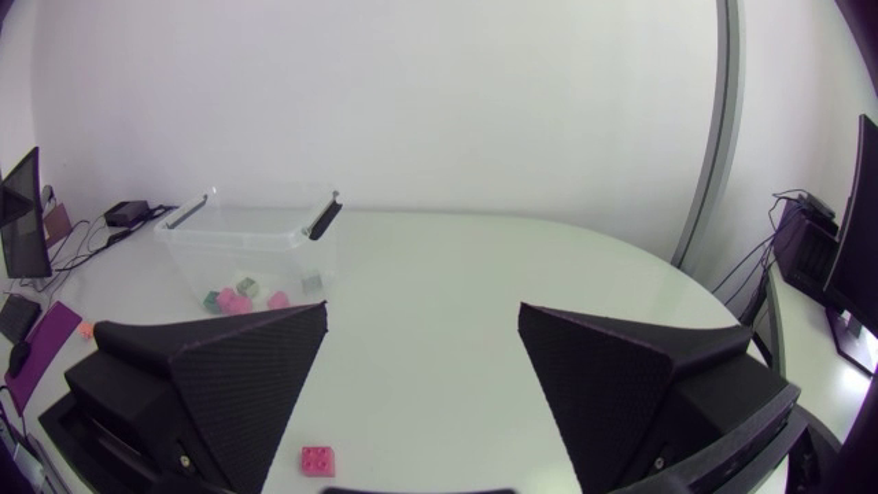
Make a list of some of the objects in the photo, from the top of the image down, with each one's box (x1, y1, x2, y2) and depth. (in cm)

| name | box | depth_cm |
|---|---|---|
| clear plastic storage box | [154, 184, 342, 314] | 34.2 |
| pink toy brick | [268, 291, 291, 310] | 40.7 |
| pink toy brick | [222, 295, 252, 316] | 42.7 |
| pink toy brick | [300, 446, 335, 478] | 23.9 |

